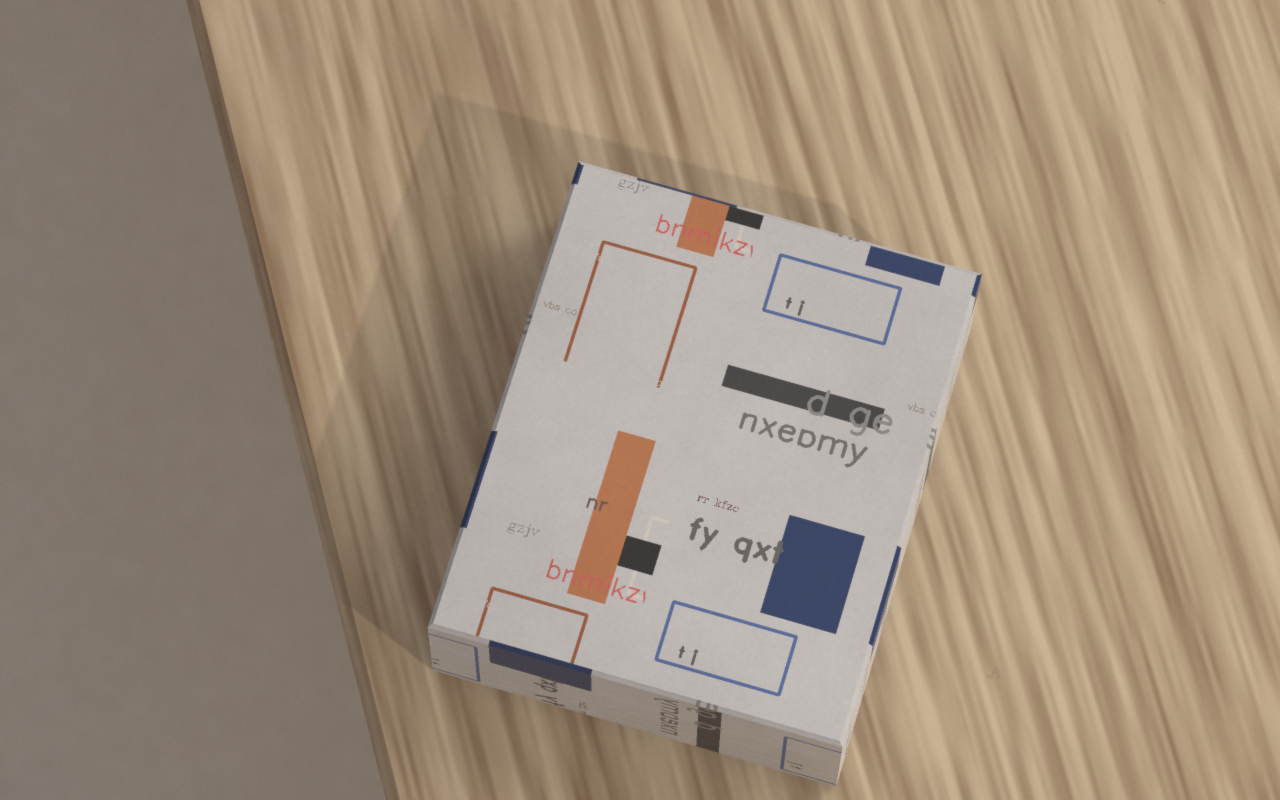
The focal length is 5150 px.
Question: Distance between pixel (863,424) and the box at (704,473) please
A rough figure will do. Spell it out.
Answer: thirty millimetres

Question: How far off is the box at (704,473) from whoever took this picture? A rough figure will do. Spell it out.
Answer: nine hundred twelve millimetres

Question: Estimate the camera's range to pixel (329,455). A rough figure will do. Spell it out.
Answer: nine hundred forty-three millimetres

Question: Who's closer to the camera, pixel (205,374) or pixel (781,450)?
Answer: pixel (781,450)

